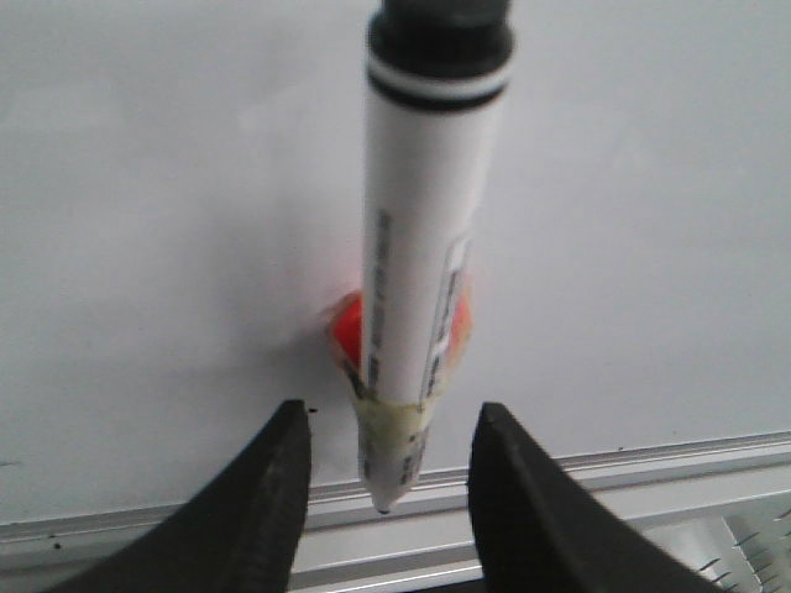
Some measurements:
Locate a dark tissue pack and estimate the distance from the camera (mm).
I don't see any dark tissue pack in this image.
